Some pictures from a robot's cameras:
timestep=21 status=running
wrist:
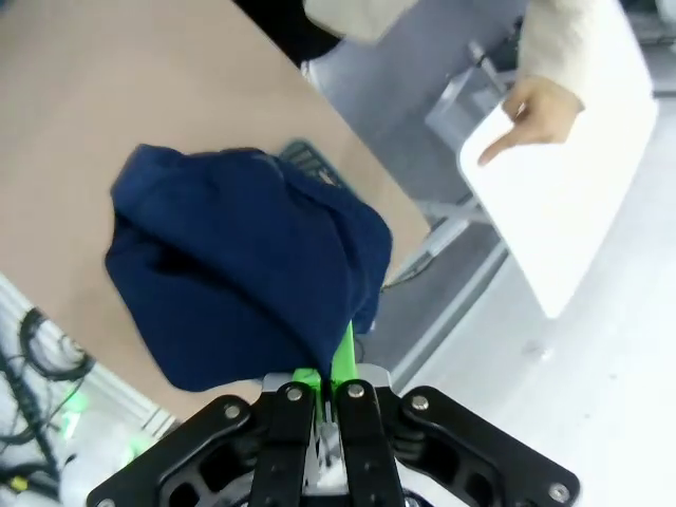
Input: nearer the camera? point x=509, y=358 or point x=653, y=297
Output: point x=653, y=297
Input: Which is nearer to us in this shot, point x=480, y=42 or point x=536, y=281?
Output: point x=536, y=281
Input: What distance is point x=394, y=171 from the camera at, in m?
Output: 1.704 m
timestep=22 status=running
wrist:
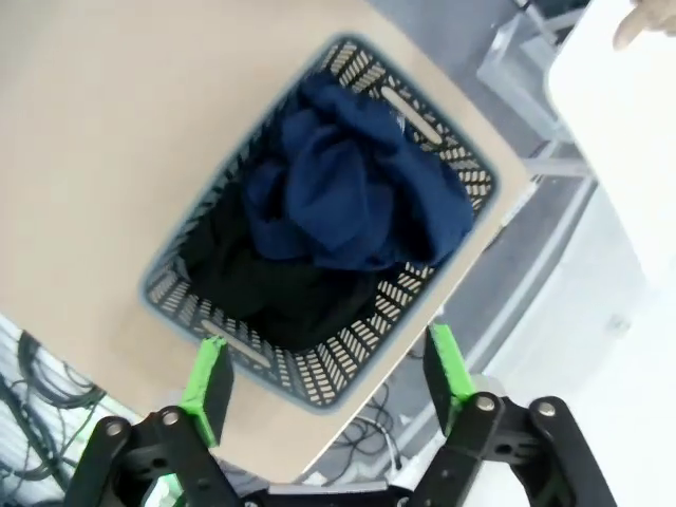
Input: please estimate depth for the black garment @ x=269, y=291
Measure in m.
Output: 0.361 m
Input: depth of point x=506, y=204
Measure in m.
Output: 0.515 m
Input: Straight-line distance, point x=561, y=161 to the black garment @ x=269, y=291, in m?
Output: 0.808 m
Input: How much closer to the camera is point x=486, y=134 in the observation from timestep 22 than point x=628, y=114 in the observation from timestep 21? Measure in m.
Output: 0.525 m
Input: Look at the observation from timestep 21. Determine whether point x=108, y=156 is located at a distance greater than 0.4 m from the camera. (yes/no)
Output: yes
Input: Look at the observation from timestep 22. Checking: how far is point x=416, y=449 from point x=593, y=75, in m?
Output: 1.576 m
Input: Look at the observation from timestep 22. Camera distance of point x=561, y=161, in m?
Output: 0.814 m
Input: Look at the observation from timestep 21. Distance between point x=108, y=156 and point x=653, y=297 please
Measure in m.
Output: 1.797 m
